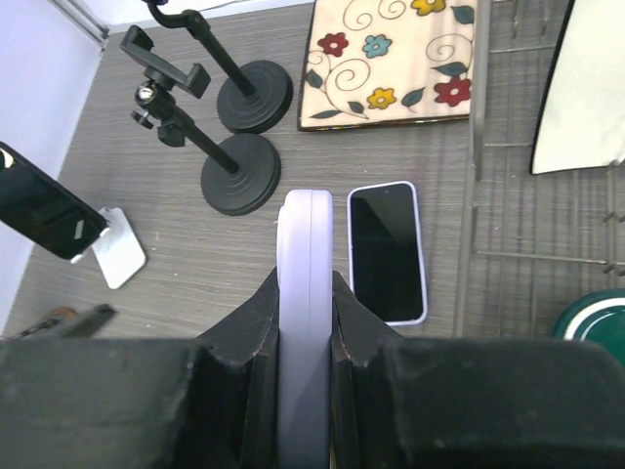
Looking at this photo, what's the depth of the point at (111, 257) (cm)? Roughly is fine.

Its depth is about 53 cm.

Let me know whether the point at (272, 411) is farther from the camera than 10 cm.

no

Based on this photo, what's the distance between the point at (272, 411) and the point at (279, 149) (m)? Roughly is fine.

About 0.43 m.

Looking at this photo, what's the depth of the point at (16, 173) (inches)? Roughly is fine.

16 in.

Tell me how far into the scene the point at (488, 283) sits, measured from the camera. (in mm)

364 mm.

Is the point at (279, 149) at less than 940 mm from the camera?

yes

